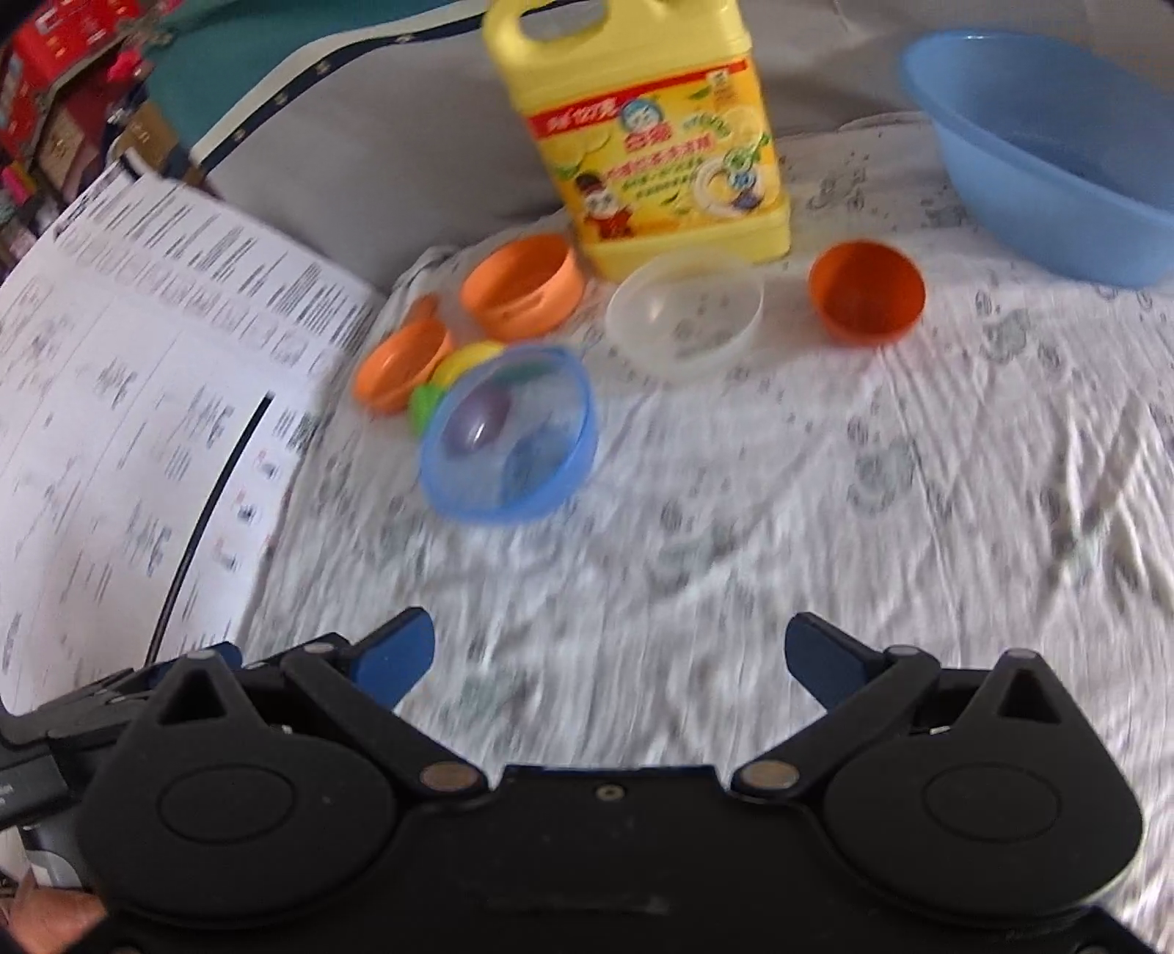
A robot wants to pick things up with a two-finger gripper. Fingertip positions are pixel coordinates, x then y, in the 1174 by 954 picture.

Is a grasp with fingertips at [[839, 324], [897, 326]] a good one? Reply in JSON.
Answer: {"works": false, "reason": "too_narrow"}

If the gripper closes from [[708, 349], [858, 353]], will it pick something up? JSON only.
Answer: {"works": false, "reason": "finger_hits_object"}

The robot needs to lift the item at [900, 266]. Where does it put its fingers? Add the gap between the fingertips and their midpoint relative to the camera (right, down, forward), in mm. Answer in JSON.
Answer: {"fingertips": [[795, 318], [941, 325]], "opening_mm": 88, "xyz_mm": [148, -92, 274]}

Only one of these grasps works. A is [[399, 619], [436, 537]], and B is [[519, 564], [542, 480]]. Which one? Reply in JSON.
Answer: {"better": "B", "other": "misses"}

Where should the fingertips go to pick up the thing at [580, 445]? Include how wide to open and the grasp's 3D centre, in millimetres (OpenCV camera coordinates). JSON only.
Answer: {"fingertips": [[481, 577], [508, 468]], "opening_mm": 67, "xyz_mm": [-62, 20, 294]}

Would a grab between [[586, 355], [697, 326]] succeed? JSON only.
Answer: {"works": true}

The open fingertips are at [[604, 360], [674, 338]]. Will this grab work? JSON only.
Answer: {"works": true}

